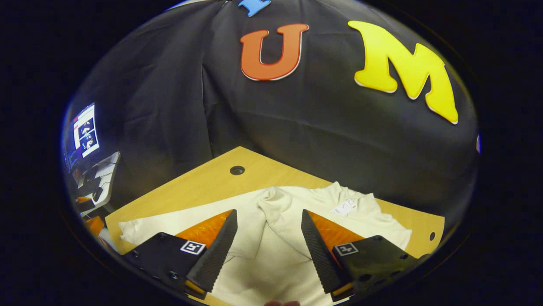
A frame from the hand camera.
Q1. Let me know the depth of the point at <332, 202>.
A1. Around 35.6 centimetres

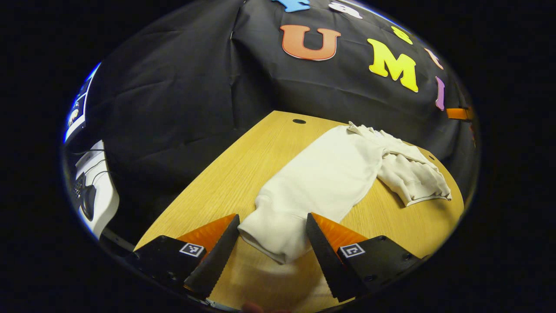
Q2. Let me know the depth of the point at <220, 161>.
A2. Around 23.5 centimetres

